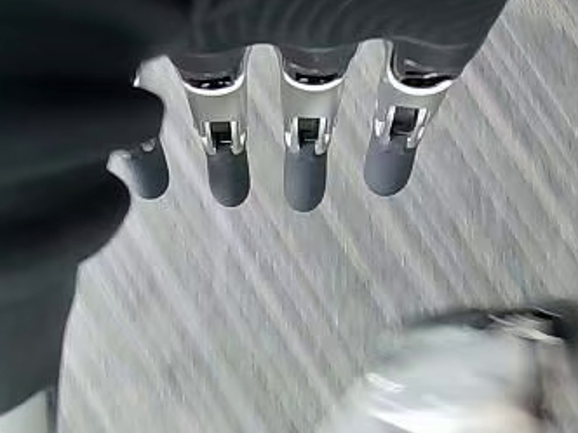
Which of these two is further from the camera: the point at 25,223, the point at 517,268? point at 517,268
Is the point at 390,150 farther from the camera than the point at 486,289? nope
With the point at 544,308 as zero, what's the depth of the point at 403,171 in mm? -396
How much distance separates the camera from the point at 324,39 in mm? 97
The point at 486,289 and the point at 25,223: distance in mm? 591
